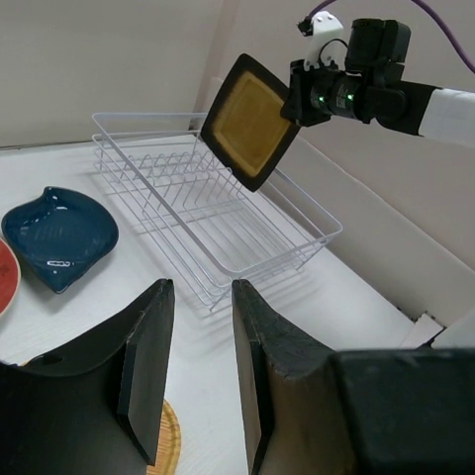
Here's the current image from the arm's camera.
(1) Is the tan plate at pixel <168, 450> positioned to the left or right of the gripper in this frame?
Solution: Should be left.
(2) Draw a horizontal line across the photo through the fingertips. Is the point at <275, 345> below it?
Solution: Yes.
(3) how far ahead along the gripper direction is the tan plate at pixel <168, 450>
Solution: The tan plate at pixel <168, 450> is 0.005 m ahead.
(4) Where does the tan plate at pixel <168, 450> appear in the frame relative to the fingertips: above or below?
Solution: In the frame, the tan plate at pixel <168, 450> is below the fingertips.
